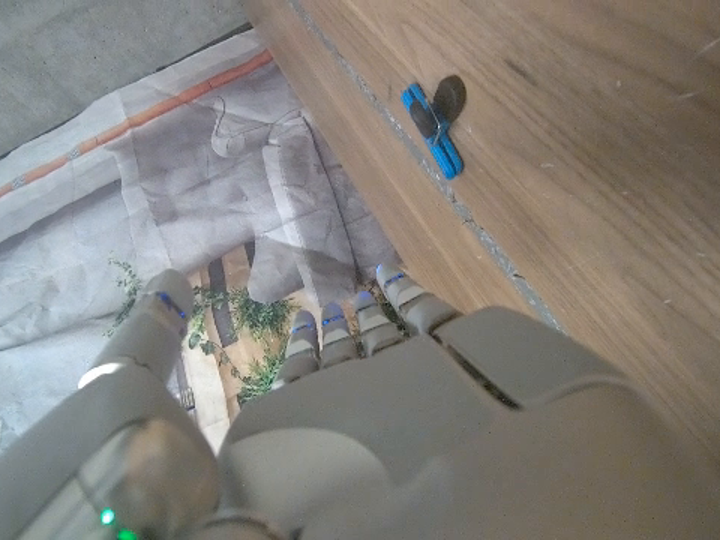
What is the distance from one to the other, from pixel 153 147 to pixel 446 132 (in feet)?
2.320

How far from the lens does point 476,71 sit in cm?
21.5

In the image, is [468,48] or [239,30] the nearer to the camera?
[468,48]

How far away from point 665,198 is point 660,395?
0.115m

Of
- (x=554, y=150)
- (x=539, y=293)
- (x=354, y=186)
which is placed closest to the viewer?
(x=554, y=150)

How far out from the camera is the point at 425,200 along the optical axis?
37.5 cm

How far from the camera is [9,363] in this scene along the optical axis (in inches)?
22.35

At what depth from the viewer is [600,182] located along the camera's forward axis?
17.6cm

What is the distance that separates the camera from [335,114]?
1.759 ft

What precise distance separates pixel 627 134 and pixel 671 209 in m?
0.033

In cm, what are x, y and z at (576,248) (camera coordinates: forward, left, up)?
(21.1, -12.5, 1.1)

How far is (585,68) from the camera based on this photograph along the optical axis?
0.157m

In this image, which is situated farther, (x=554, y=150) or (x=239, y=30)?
(x=239, y=30)

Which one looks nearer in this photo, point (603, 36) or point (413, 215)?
point (603, 36)

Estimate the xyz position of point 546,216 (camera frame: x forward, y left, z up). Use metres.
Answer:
(0.221, -0.113, 0.030)

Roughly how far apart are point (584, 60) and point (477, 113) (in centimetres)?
8.0

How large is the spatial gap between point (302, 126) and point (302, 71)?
0.435 ft

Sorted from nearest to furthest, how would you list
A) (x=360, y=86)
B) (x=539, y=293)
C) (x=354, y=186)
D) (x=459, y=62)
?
1. (x=459, y=62)
2. (x=539, y=293)
3. (x=360, y=86)
4. (x=354, y=186)

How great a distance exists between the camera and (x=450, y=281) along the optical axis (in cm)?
41.6

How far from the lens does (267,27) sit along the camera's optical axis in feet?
2.235

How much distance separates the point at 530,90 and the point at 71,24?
3.146ft

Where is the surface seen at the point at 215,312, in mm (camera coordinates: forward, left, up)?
(550, 249, -67)

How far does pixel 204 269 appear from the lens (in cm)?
62.5
